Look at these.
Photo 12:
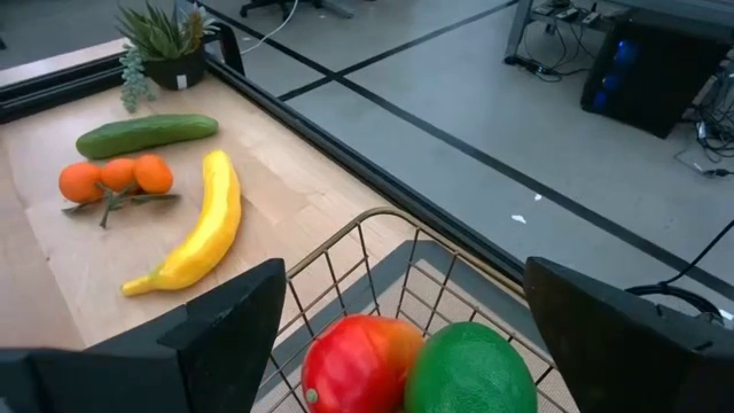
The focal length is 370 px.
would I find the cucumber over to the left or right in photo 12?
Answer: Left
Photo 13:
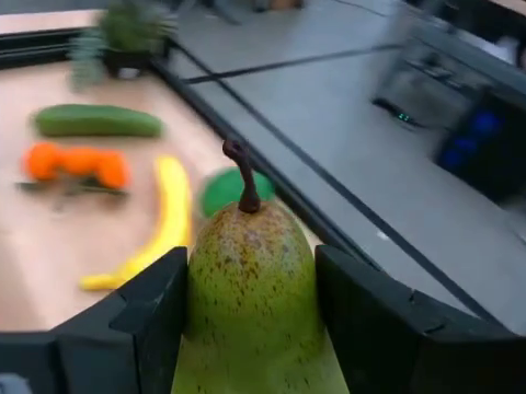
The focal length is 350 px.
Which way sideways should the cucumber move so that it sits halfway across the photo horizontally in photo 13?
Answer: Right
